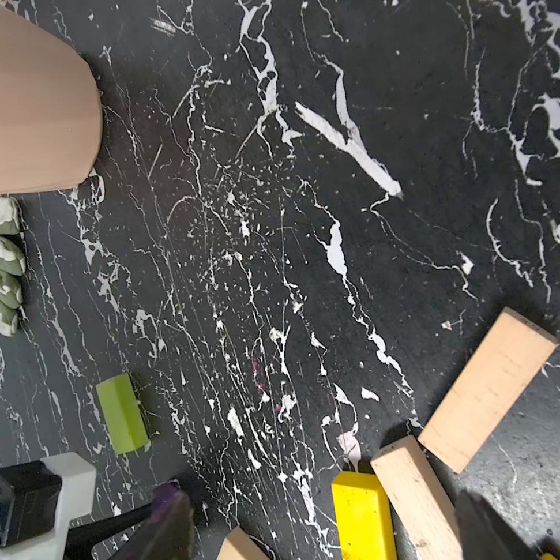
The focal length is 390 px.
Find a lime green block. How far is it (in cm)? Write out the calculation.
Position in the image: (119, 402)
Edge pixels: (112, 378), (132, 450)
Apparent size = sqrt((132 - 112)^2 + (450 - 378)^2) = 75 px
Physical size ≈ 5.9 cm
Depth = focal length * physical size / apparent size = 390 * 5.9 / 75 = 30.7 cm
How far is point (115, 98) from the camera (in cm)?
30.6
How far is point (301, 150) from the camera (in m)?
0.227
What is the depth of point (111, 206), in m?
0.326
